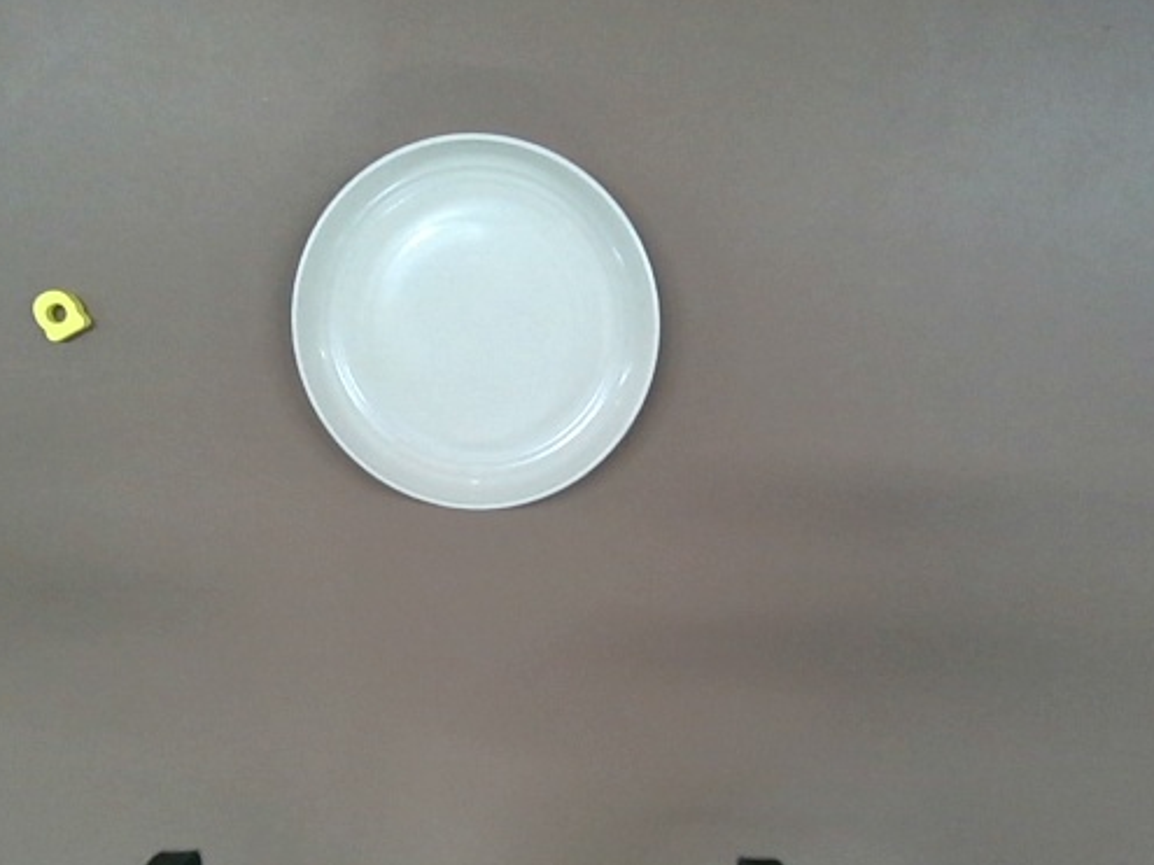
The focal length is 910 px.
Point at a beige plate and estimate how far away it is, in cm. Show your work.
Location: (476, 320)
Edge pixels: (476, 134), (476, 509)
Apparent size = 509 - 134 = 375 px
True size ≈ 20.0 cm
Distance from the camera = focal length × true size / apparent size = 910 × 20.0 / 375 = 48.5 cm
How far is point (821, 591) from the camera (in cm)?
56.1
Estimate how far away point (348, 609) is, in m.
0.56
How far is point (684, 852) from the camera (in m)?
0.62
